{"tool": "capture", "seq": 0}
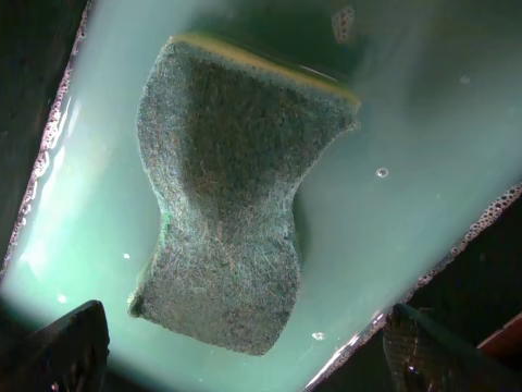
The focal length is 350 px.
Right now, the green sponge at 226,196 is 53 mm from the gripper tips.
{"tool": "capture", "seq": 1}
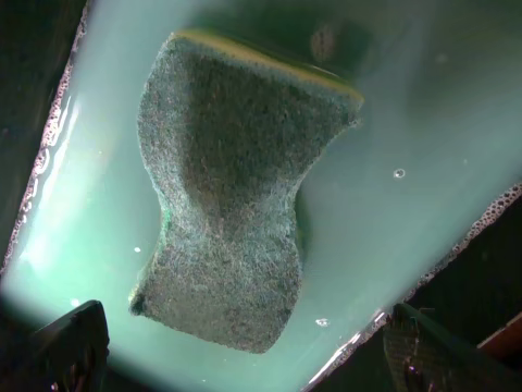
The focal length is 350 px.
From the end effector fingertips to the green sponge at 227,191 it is 53 mm.
